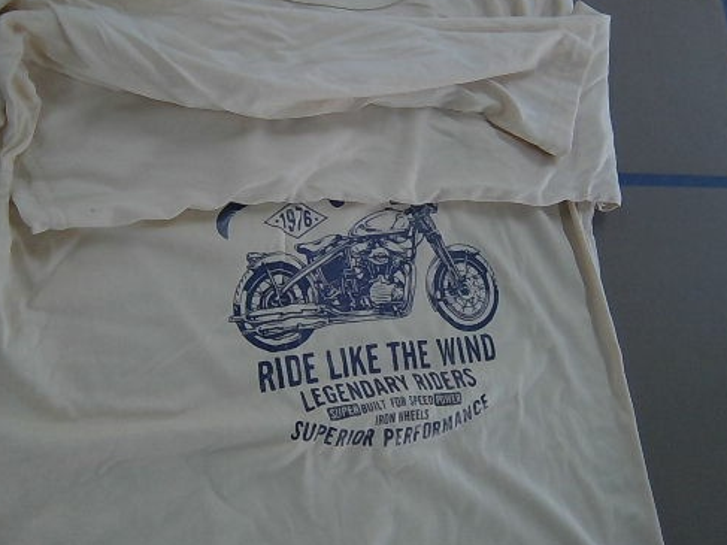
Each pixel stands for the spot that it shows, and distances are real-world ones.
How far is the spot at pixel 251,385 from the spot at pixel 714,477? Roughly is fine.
About 35 cm, straight-line.
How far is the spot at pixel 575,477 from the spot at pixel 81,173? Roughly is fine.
About 34 cm, straight-line.
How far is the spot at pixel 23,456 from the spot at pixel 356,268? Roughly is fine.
About 20 cm, straight-line.
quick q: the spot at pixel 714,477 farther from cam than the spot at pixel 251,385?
yes
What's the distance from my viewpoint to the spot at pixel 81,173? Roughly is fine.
The depth is 35 cm.
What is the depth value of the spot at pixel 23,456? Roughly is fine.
About 32 cm.
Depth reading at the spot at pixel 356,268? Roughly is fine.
Close to 41 cm.
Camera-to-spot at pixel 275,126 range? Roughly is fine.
It's about 40 cm away.
